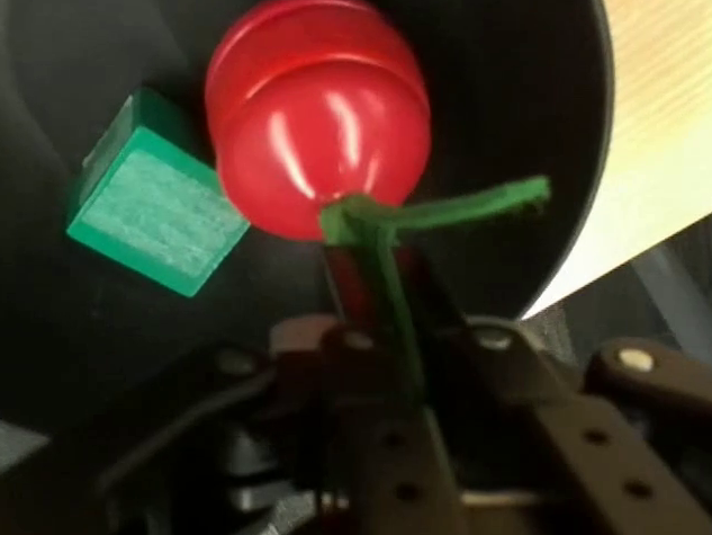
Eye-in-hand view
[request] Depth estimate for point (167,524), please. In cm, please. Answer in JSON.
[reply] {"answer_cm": 10}
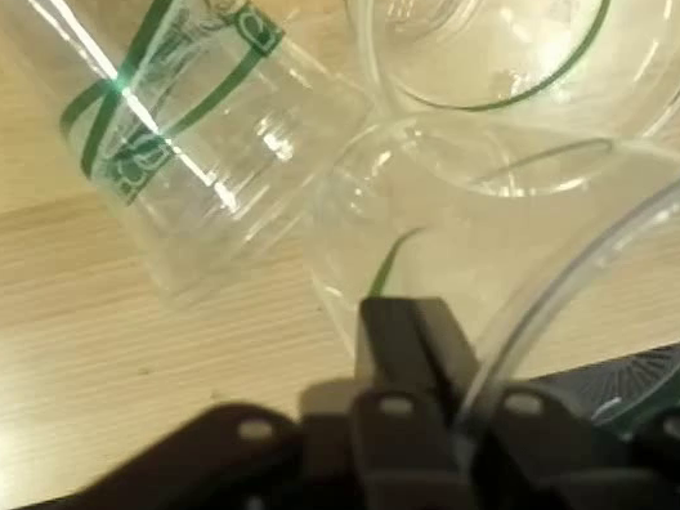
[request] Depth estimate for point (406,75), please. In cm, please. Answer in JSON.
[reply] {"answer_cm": 36}
